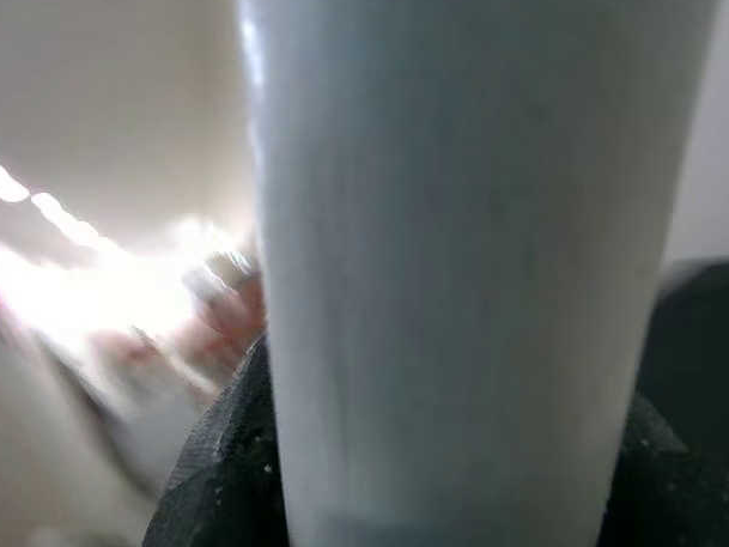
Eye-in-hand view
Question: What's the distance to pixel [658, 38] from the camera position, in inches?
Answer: It's 2.1 inches away.

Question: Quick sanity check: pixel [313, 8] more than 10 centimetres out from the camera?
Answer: No.

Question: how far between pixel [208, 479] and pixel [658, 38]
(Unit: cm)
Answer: Around 7.2 centimetres, point to point.

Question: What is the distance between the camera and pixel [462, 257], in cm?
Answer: Estimated at 5.4 centimetres.

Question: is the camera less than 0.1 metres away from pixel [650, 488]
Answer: Yes.

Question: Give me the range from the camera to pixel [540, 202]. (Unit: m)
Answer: Estimated at 0.052 metres.

